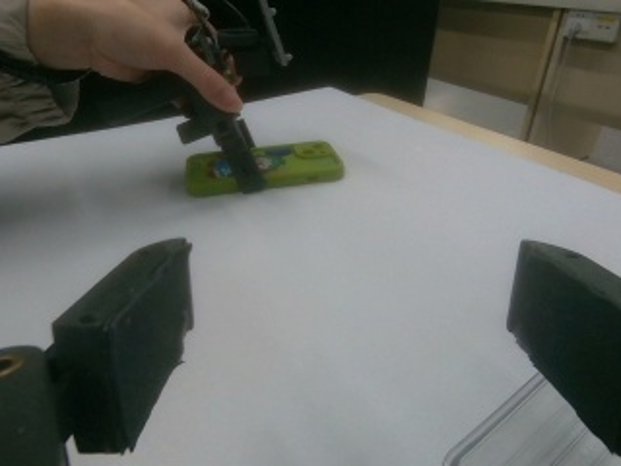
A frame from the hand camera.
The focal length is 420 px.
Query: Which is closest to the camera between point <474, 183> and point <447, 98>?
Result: Point <474, 183>.
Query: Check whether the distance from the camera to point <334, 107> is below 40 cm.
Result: No.
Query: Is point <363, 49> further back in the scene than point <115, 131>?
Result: Yes.
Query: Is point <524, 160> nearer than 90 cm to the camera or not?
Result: Yes.
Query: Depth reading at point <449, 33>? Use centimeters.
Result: Around 186.8 cm.
